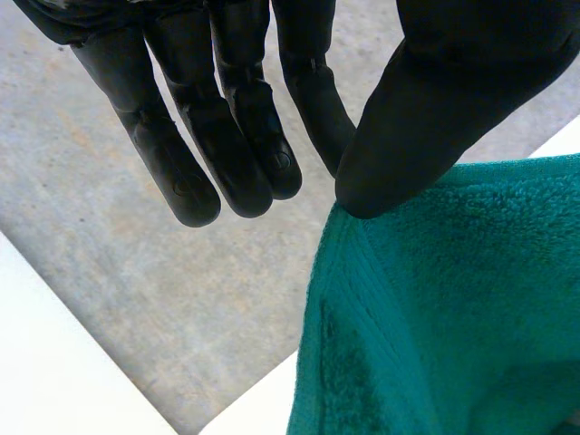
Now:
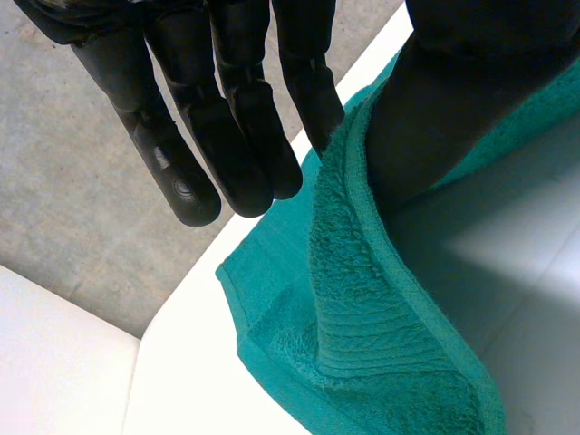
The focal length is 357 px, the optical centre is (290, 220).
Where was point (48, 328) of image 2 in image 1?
[125, 422]
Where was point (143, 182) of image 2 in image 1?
[230, 307]
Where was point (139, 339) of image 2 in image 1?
out of view
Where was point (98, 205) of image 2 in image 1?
[190, 318]
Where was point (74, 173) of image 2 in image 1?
[180, 289]
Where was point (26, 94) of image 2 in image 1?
[166, 225]
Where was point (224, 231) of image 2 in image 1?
[285, 364]
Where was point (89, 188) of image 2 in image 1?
[187, 304]
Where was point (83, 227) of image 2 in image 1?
[173, 334]
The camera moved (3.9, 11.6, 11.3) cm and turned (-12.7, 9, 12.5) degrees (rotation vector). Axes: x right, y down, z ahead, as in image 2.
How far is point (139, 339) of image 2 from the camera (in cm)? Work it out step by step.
Match in image 1: out of view, so can't triangulate
Depth ~ 64.2 cm
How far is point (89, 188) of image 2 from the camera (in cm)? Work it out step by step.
Match in image 1: (187, 304)
Lens distortion: small
Without the rotation = (187, 304) rotated by (12.7, -9, -12.5) degrees = (141, 253)
Parallax in y = 253 - 188 = 65 px
Pixels from centre = 253 - 220 = 33 px
Depth = (focal length * move down - pixels from centre * move ahead) / parallax = (357 * 11.6 - 33 * 11.3) / 65 = (4141.2 - 372.9) / 65 = 3768.3 / 65 = 58.0 cm
